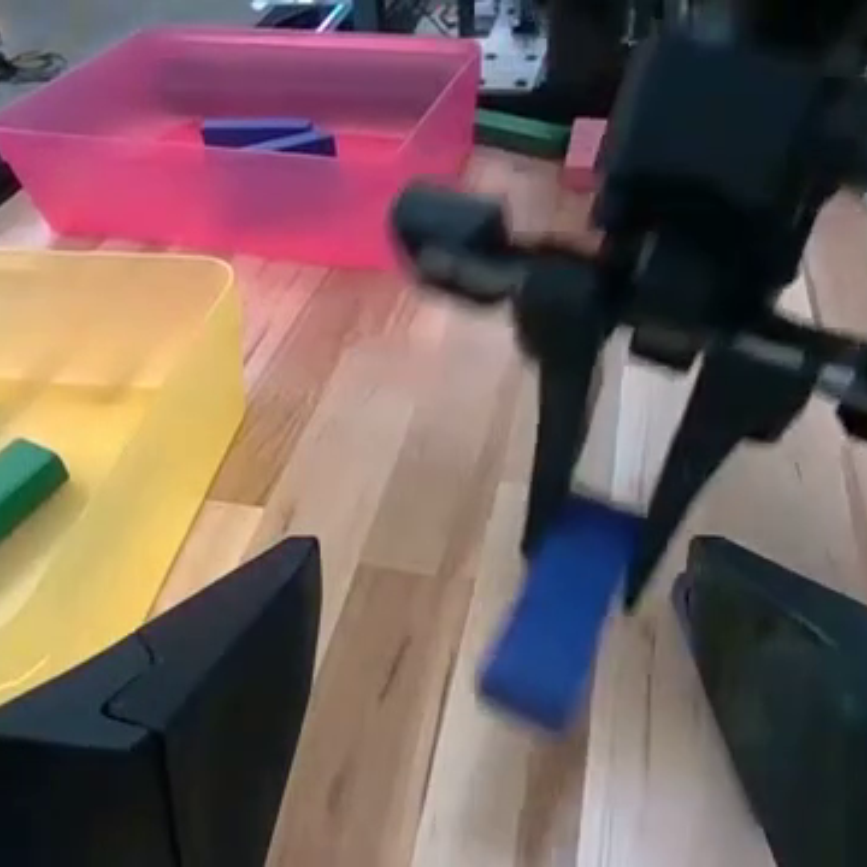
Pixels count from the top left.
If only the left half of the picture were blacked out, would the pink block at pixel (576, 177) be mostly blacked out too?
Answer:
no
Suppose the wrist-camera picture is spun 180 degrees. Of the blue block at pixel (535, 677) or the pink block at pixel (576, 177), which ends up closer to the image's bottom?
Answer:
the pink block
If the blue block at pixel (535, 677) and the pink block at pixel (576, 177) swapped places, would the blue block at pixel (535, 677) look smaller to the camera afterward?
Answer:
yes
